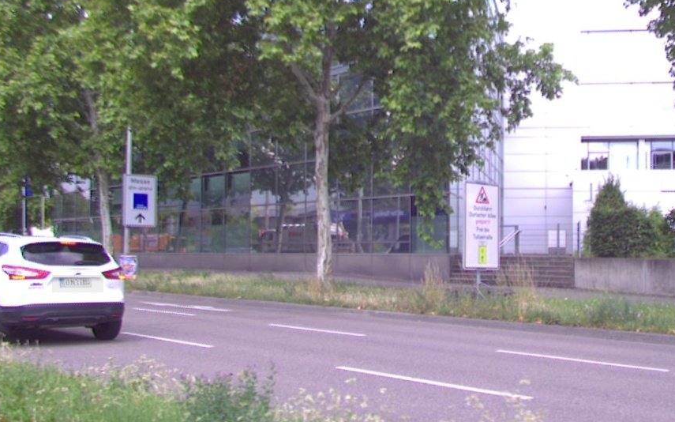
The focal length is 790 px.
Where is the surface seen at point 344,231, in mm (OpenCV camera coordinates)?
(722, 1600, 62250)

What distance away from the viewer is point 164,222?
3010 cm

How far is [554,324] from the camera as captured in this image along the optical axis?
1453 cm

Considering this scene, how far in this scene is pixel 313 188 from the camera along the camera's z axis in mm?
52805

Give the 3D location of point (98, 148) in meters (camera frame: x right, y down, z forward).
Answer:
(-10.21, -2.67, 37.32)

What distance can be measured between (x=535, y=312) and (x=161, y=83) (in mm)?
12561

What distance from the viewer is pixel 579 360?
10.8 m

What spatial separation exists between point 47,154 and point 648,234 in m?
24.9

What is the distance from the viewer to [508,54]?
17.2m

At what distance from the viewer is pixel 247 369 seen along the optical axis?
33.2 ft

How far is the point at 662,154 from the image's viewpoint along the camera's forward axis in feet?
168

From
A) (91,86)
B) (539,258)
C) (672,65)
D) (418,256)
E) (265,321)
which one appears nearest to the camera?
(539,258)

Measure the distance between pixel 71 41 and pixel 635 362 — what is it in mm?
26844

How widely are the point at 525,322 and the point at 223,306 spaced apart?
36.0ft

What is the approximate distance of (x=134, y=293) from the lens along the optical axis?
33.7ft

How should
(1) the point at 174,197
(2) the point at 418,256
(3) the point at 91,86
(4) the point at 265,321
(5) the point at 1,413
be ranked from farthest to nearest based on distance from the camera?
(3) the point at 91,86
(2) the point at 418,256
(1) the point at 174,197
(4) the point at 265,321
(5) the point at 1,413

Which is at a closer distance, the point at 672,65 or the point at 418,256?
the point at 418,256

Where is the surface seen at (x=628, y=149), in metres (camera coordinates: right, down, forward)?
(20.25, -4.18, 52.56)

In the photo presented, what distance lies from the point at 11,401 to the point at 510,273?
25.0 m

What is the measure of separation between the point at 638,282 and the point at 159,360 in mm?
18167

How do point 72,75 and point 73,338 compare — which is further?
point 72,75

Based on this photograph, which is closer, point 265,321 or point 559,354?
point 559,354

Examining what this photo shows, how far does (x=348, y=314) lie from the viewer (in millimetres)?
19302
